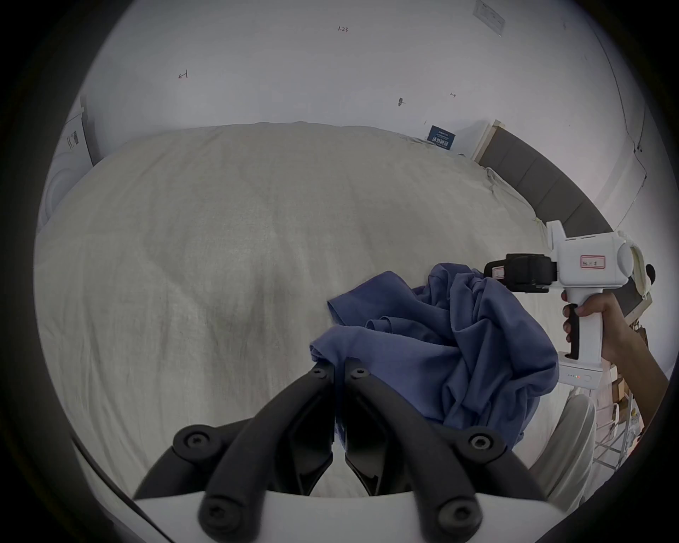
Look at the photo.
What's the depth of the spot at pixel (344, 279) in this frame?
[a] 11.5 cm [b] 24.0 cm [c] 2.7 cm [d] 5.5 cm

b

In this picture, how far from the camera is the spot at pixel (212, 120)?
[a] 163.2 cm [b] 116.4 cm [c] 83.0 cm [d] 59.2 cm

d

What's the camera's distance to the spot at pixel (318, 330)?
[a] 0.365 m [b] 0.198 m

b

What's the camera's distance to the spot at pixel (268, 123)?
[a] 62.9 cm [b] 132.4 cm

a

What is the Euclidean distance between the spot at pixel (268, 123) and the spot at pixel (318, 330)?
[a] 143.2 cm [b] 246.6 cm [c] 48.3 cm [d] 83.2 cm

d

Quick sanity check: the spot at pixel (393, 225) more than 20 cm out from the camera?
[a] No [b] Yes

b

